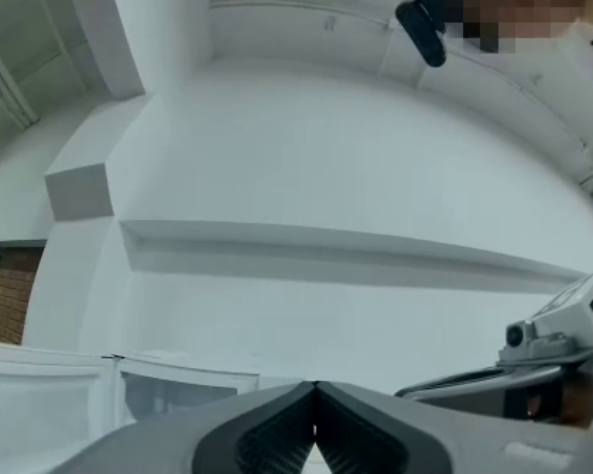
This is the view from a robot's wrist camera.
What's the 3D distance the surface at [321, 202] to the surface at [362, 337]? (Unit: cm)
55.4 cm
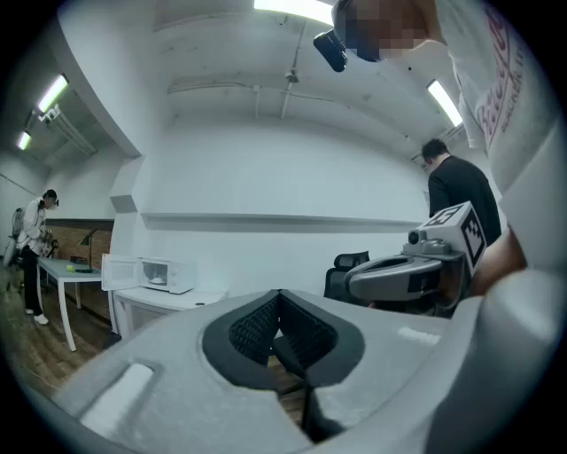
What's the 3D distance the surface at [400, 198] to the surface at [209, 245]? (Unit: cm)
295.2 cm
